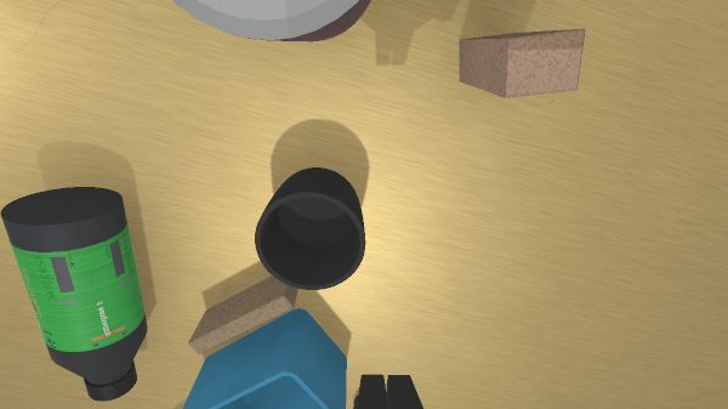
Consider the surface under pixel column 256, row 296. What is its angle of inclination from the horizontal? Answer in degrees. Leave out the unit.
90
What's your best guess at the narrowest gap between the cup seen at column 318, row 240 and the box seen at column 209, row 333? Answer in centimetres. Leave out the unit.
2
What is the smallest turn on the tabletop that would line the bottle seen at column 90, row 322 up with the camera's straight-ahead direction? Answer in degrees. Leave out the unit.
9
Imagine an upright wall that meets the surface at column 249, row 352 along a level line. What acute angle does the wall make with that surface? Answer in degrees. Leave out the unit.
0
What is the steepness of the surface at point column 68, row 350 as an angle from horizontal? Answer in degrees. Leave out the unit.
1
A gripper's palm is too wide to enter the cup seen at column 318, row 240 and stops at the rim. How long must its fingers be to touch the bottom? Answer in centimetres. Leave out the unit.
4
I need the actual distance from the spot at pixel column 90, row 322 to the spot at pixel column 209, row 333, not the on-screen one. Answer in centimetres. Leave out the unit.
6
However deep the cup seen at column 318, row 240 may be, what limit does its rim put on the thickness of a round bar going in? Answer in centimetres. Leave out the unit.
5
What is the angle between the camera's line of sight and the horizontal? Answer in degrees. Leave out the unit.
68
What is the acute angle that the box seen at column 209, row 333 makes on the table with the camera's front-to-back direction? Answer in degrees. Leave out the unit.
64
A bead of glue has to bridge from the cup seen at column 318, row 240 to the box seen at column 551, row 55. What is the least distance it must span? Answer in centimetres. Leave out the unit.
8
